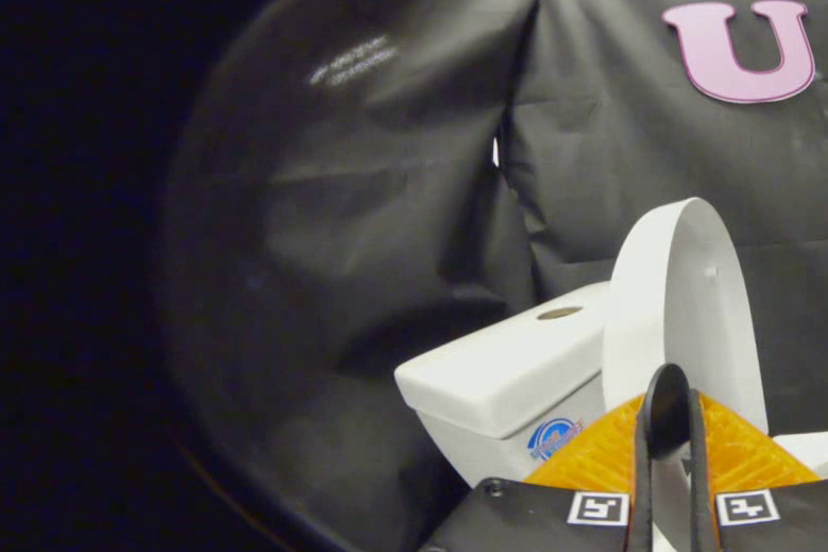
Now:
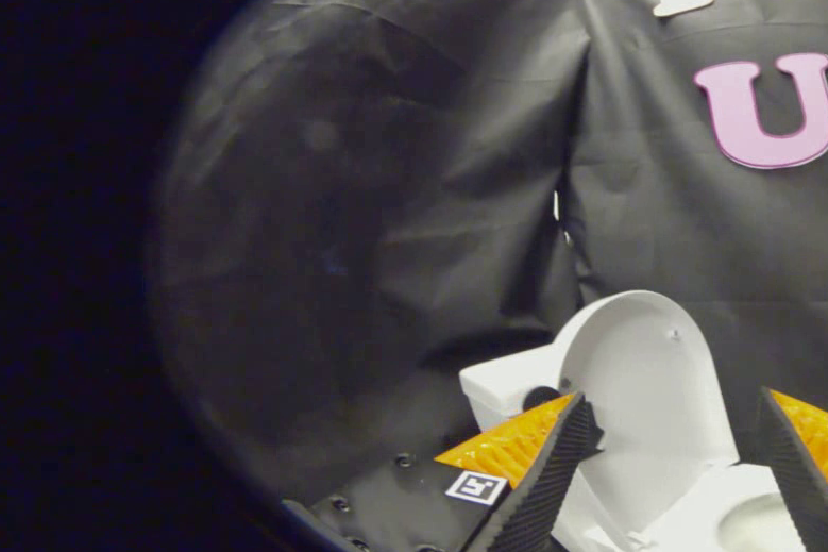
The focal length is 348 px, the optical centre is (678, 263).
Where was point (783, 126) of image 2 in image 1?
[761, 62]
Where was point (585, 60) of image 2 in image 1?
[537, 1]
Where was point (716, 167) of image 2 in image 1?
[688, 102]
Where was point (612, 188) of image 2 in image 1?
[565, 127]
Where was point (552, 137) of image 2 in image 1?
[497, 71]
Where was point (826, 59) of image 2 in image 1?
[801, 6]
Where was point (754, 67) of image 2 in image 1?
[728, 8]
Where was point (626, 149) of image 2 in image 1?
[582, 86]
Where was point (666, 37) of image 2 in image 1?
out of view
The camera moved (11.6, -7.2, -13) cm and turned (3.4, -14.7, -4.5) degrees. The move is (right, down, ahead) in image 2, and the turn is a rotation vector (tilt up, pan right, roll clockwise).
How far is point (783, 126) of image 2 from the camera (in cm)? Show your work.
Same point in image 1: (761, 62)
Lens distortion: too large to triangulate
Depth by eye: about 67.0 cm
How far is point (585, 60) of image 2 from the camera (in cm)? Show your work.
Same point in image 1: (537, 1)
Lens distortion: too large to triangulate
Depth by eye: about 75.2 cm
